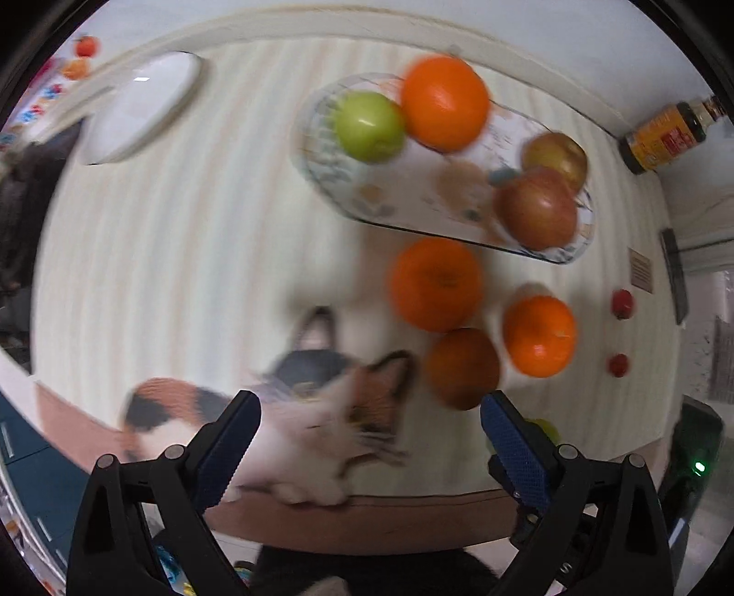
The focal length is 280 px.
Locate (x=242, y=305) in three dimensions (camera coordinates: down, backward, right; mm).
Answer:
(-5, -197, -95)

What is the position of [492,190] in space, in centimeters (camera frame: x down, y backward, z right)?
(-10.5, -21.1, 10.7)

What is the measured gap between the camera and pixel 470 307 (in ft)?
0.553

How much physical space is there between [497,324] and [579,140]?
287 millimetres

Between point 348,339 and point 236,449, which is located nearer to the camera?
point 236,449

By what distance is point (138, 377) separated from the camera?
185 mm

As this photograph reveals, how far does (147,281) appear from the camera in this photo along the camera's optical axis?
0.622 feet

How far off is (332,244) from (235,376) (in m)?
0.125

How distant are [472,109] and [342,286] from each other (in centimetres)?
16.1

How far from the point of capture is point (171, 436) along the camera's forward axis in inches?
7.30

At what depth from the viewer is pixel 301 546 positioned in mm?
190

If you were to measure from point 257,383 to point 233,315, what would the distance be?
0.179 feet

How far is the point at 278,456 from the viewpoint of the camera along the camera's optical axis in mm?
194

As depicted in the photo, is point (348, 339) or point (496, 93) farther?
point (496, 93)

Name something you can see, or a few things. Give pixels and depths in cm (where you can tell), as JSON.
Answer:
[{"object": "held apple", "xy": [544, 429]}, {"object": "sauce bottle", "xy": [665, 135]}, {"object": "patterned fruit plate", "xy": [413, 197], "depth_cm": 20.3}, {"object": "dark phone", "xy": [675, 275]}, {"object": "green apple", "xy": [369, 126], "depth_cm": 15.7}, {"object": "white plate", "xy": [142, 106]}]

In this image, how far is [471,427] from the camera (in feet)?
0.683

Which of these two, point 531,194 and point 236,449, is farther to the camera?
point 531,194

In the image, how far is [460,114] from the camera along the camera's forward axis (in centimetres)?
15.0
